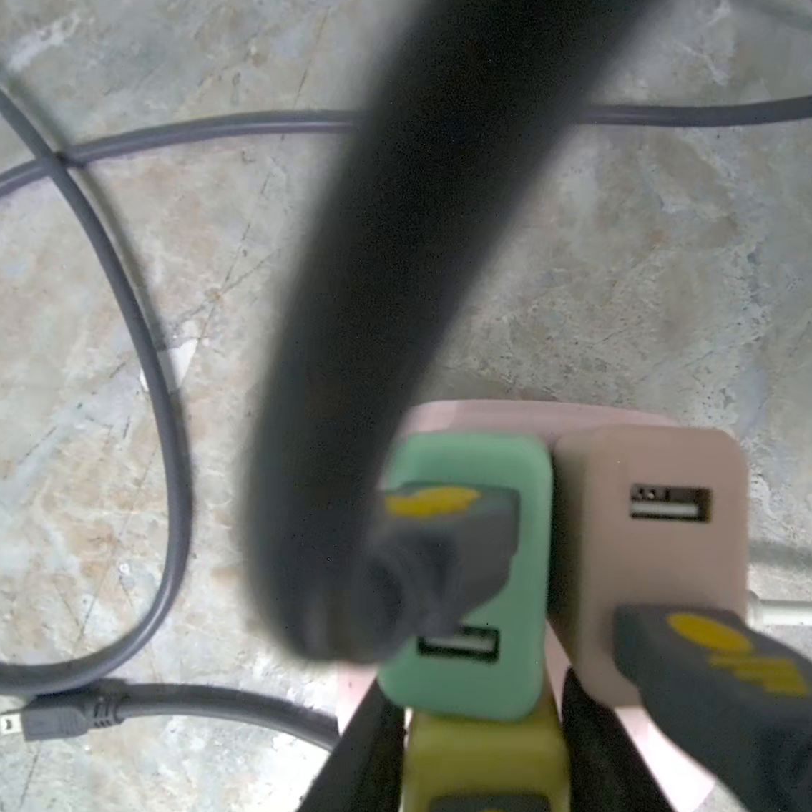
If a sheet slid horizontally across the camera's lens and covered the green block at column 470, row 687 before the tan block at column 652, row 561, which side did it come in from, right or left?
left
Which way would a fan aimed from the yellow charger block at column 484, row 765 at the tan block at column 652, row 561 push the air, right or left as seen by the camera?
right
